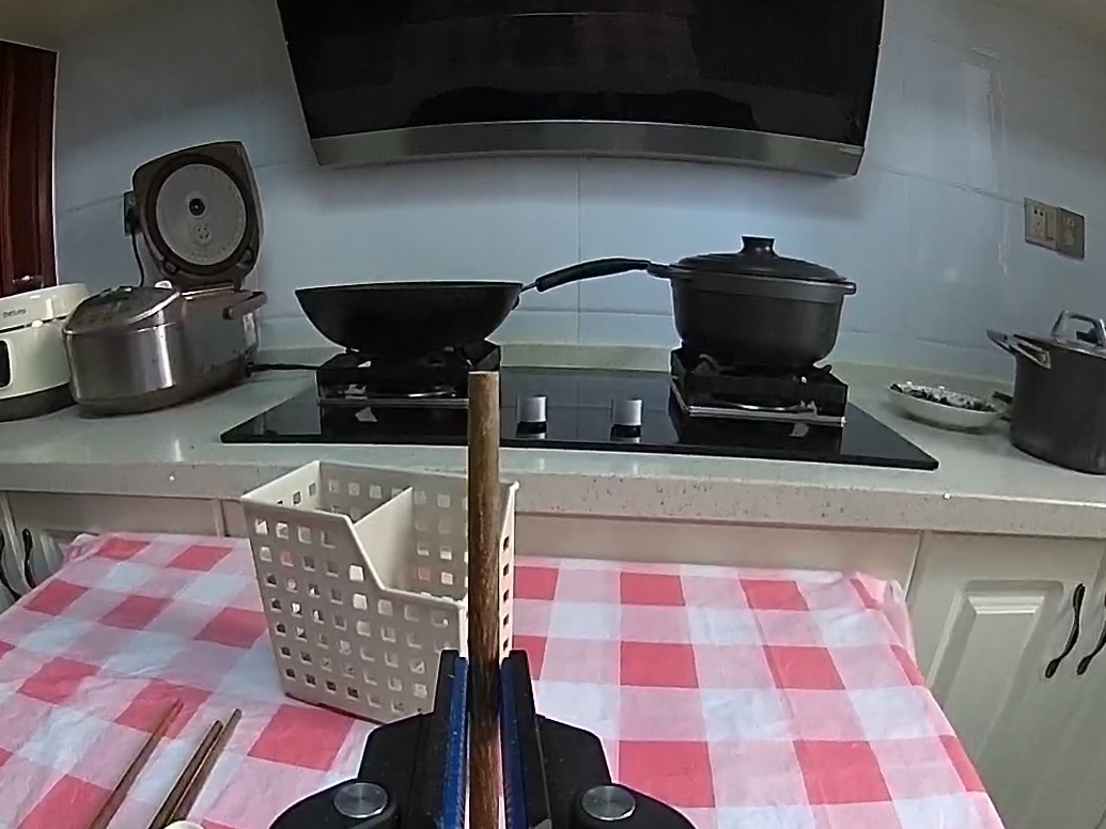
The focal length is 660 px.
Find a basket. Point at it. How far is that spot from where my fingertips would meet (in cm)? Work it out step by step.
Where the fingertips would meet: pixel (486, 694), depth ≈ 12.9 cm
Basket: pixel (360, 554), depth ≈ 35.3 cm
Forward = object depth - fingertip depth = 35.3 - 12.9 = 22.4 cm
Right of the fingertips ≈ -6.6 cm
Down from the fingertips ≈ -1.3 cm
Straight-line distance = √(forward² + right² + down²) = √(22.4² + (-6.6)² + (-1.3)²) = 23.4 cm
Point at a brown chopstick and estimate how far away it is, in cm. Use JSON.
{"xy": [117, 796], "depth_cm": 33.0}
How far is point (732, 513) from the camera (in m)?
0.56
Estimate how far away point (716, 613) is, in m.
0.52
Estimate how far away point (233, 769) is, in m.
0.36
